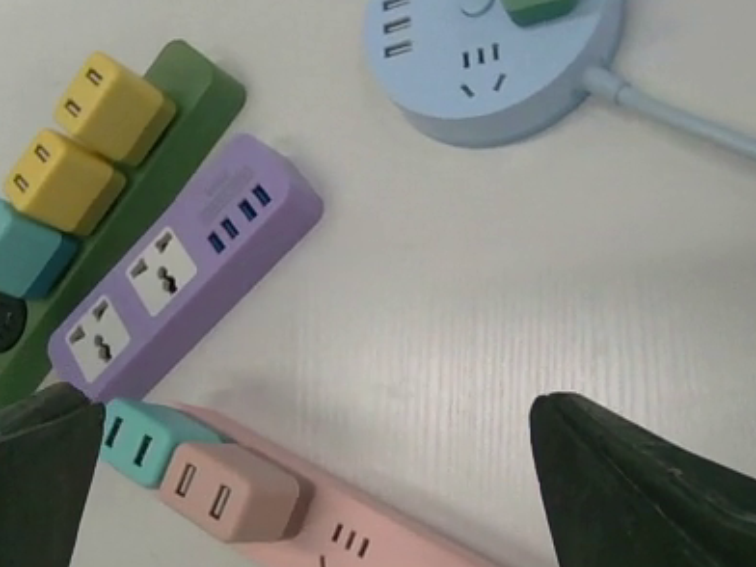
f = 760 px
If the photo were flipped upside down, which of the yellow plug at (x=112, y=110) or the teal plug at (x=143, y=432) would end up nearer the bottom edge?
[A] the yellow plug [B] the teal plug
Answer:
[A]
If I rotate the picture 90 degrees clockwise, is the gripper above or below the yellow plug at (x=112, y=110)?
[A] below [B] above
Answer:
[A]
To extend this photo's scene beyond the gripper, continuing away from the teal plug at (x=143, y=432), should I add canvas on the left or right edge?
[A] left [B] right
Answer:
[B]
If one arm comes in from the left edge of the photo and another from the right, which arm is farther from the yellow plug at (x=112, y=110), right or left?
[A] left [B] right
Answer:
[B]
